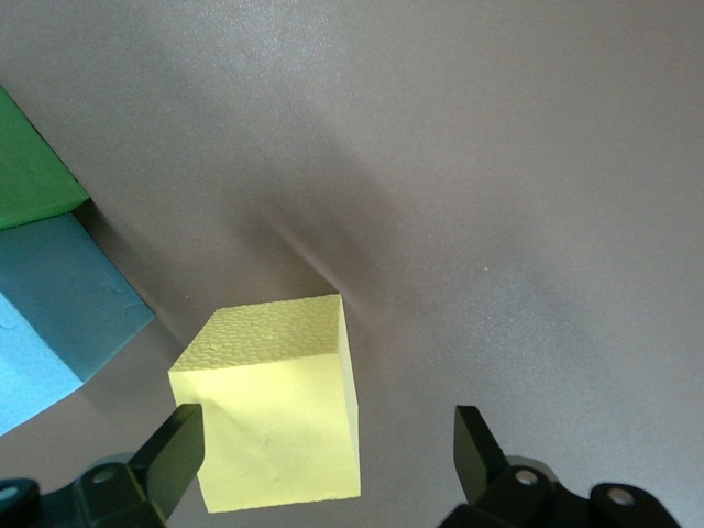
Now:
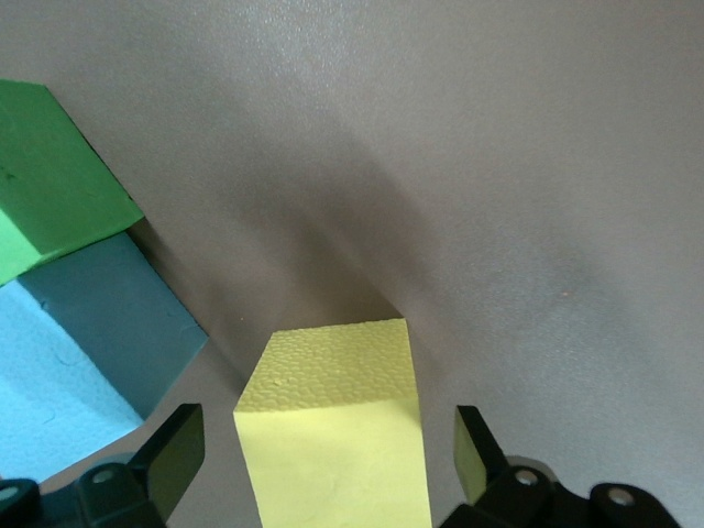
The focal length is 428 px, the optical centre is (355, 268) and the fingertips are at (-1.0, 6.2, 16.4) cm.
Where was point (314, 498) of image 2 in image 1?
[247, 454]
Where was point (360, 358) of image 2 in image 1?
[293, 325]
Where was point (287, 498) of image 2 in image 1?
[221, 454]
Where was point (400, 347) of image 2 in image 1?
[331, 315]
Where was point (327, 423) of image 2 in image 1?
[256, 379]
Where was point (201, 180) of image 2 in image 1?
[146, 164]
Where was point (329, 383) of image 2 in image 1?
[261, 346]
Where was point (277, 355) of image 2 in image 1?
[217, 327]
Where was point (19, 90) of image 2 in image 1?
out of view
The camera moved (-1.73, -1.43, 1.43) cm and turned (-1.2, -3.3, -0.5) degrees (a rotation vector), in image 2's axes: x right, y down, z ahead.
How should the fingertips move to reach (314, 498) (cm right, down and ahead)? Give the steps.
Same point in image 1: (247, 454)
Lens distortion: small
Corrected for the turn = (247, 454) rotated by (1.2, 3.3, 0.5) degrees = (272, 440)
Parallax in y = 440 - 498 = -58 px
Pixels from centre = 440 - 268 = 172 px
Depth = (focal length × move down - pixels from centre × move ahead) / parallax = (428 × (-1.43) - 172 × 1.43) / (-58) = (-612.04 - 245.96) / (-58) = -858 / (-58) = 14.8 cm
Right of the camera = (x - centre x) × depth / focal length = (314 - 355) × 14.8 / 428 = -1.4 cm
Down from the camera = (y - centre y) × depth / focal length = (498 - 268) × 14.8 / 428 = 8.0 cm
Offset = (right, down, depth) - fingertips = (-1.4, 8.0, 14.8) - (-1.0, 6.2, 16.4) = (-0.4, 1.8, -1.6) cm
Is that point where the fingertips would close? maybe
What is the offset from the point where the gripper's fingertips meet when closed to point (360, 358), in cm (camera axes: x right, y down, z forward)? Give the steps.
Same point in image 1: (293, 325)
Lens distortion: small
Corrected for the turn = (293, 325) rotated by (1.2, 3.3, 0.5) degrees = (318, 315)
Parallax in y = 315 - 358 = -43 px
Pixels from centre = 315 - 268 = 47 px
Depth = (focal length × move down - pixels from centre × move ahead) / parallax = (428 × (-1.43) - 47 × 1.43) / (-43) = (-612.04 - 67.21) / (-43) = -679.25 / (-43) = 15.8 cm
Right of the camera = (x - centre x) × depth / focal length = (360 - 355) × 15.8 / 428 = 0.2 cm
Down from the camera = (y - centre y) × depth / focal length = (358 - 268) × 15.8 / 428 = 3.3 cm
Offset = (right, down, depth) - fingertips = (0.2, 3.3, 15.8) - (-1.0, 6.2, 16.4) = (1.2, -2.9, -0.6) cm
Is that point where the fingertips would close? no
